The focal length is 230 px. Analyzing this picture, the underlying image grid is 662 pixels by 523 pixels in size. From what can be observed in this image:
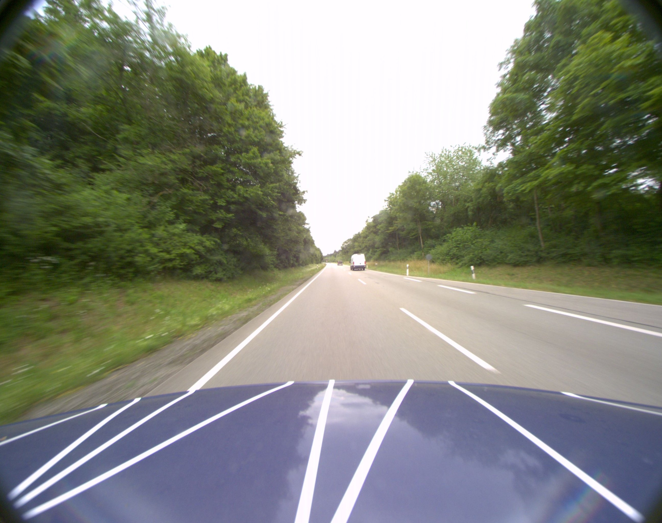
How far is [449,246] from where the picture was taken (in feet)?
82.4

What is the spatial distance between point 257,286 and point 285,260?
1490 cm

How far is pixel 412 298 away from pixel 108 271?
1121 cm

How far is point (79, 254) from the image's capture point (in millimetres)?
6905

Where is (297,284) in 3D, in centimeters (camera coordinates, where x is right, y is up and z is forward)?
(-263, -156, 1747)

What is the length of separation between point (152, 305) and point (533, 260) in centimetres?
2149

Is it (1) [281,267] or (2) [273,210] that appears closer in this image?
(2) [273,210]

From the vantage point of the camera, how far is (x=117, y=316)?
22.0 ft

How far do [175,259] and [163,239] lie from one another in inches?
38.9

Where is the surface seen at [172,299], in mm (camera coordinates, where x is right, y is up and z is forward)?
(-6259, -1372, 9081)

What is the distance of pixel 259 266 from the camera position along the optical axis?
76.6 feet

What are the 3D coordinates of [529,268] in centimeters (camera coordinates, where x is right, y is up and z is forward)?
(1372, -27, 1618)

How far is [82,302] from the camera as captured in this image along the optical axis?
6.61 m

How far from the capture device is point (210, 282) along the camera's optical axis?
43.5ft

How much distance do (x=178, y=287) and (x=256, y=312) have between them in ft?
16.3

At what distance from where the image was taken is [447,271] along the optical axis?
23.2 m

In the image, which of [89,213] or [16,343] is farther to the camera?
[89,213]

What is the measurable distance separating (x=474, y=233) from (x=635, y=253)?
40.8 ft

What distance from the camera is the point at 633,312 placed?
6428mm

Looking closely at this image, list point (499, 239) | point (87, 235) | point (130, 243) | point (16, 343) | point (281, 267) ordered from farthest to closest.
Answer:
1. point (281, 267)
2. point (499, 239)
3. point (130, 243)
4. point (87, 235)
5. point (16, 343)

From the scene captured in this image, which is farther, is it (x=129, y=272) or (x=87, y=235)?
(x=129, y=272)

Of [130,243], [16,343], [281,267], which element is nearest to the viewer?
[16,343]

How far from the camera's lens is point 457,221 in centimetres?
3653
